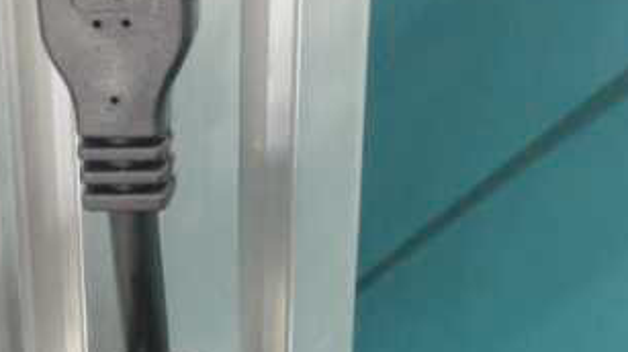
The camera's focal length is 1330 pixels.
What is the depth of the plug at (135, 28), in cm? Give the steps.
Physical span ≈ 1.5 cm
Edges: (41, 30), (195, 28)
Span in the image = √((195 − 41)² + (30 − 28)²) = 154 px
Depth = focal length × physical span ÷ span in the image = 1330 × 1.5 ÷ 154 = 13.0 cm
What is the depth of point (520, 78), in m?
0.216
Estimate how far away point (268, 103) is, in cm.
17.0
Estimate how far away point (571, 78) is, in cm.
21.9
